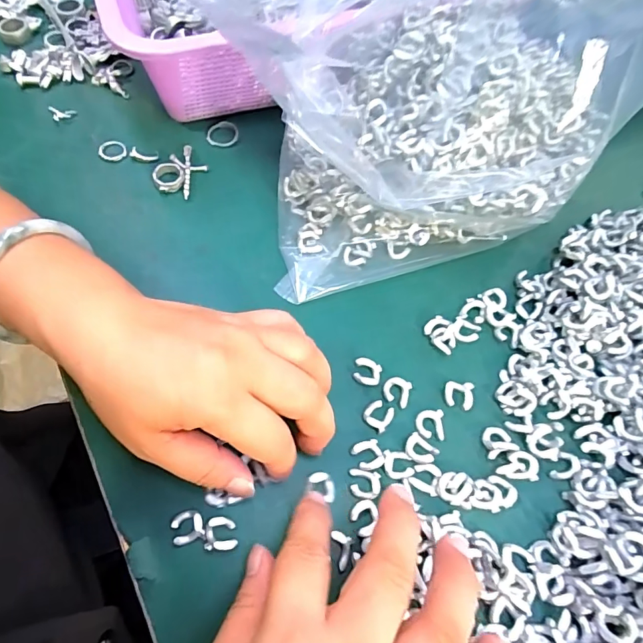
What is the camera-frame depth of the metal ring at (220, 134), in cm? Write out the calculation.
Edge pixels: (206, 134), (239, 134)
Real span parallel to the image plane ≈ 2.5 cm
Span in the image = 239 - 206 = 33 px
Focal length ≈ 440 px
Distance = focal length · real span / span in the image = 440 · 2.5 / 33 = 33.3 cm
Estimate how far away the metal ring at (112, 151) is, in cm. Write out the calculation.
Edge pixels: (97, 151), (127, 151)
Real span parallel to the image plane ≈ 2.2 cm
Span in the image = 127 - 97 = 30 px
Distance = focal length · real span / span in the image = 440 · 2.2 / 30 = 32.3 cm
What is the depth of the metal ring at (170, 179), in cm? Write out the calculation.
Edge pixels: (152, 177), (184, 177)
Real span parallel to the image plane ≈ 2.3 cm
Span in the image = 184 - 152 = 32 px
Distance = focal length · real span / span in the image = 440 · 2.3 / 32 = 31.6 cm
